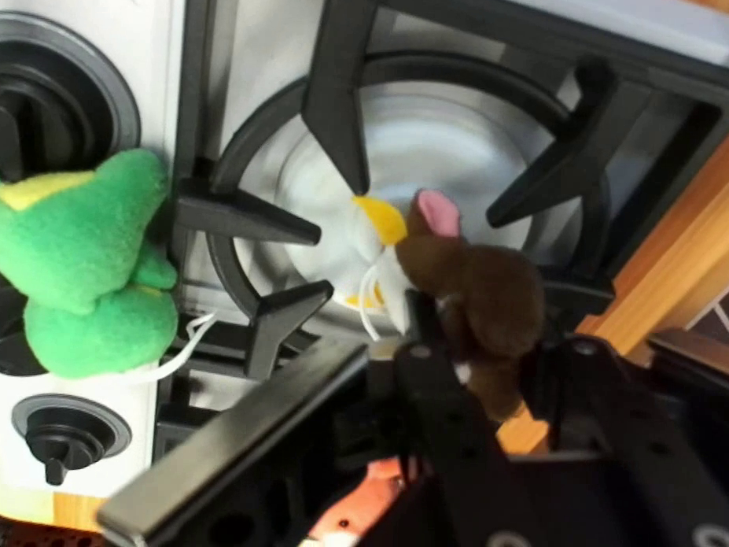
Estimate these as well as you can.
> Suppose a robot drags the knob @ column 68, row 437 a little to the right. Relative to the image, is that toward the centre or away from the centre?
toward the centre
> For the slowest grab of the knob, should the gripper parked at the left or right edge of the picture be used?
right
